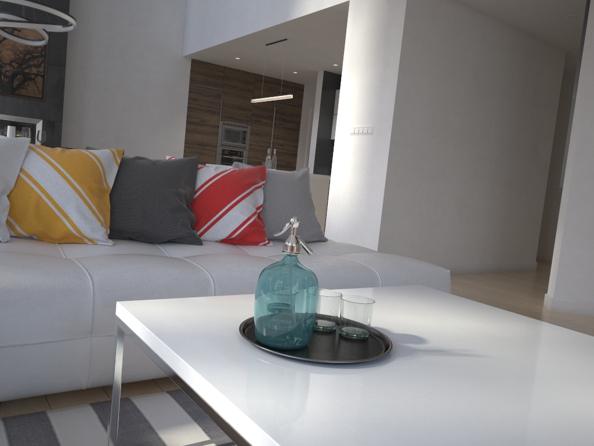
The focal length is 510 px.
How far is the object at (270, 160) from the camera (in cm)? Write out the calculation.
Endpoints: (270, 148), (267, 168)
Physical span: about 25.3 cm
Apparent span = sqrt((270 - 267)^2 + (168 - 148)^2) = 20 px
Distance = focal length * physical span / apparent span = 510 * 25.3 / 20 = 645.1 cm
